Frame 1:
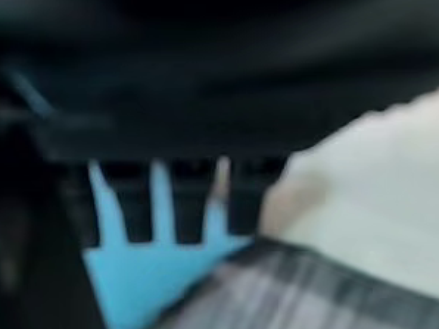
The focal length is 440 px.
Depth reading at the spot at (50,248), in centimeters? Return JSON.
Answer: {"estimate_cm": 7.0}
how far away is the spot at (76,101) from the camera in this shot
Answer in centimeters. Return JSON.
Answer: {"estimate_cm": 5.9}
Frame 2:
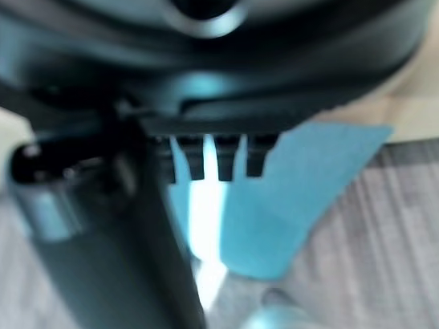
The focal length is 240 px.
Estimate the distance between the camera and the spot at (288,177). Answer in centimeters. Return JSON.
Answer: {"estimate_cm": 39.4}
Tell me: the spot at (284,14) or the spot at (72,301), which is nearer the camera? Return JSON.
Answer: {"estimate": "spot at (284,14)"}
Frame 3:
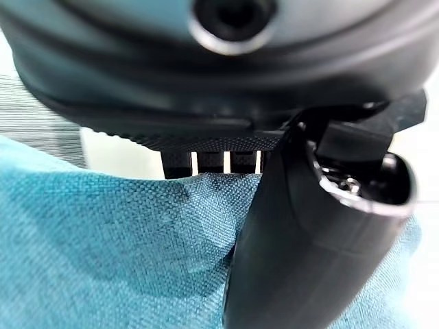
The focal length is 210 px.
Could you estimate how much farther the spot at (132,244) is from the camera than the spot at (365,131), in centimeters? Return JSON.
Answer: {"estimate_cm": 3.3}
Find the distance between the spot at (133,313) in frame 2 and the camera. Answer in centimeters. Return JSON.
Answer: {"estimate_cm": 7.3}
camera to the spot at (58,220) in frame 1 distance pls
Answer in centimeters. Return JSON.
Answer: {"estimate_cm": 7.3}
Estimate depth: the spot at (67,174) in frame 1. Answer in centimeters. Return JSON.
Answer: {"estimate_cm": 10.4}
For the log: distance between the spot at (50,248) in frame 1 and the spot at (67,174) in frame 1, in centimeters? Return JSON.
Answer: {"estimate_cm": 3.8}
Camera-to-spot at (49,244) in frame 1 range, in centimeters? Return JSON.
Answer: {"estimate_cm": 6.9}
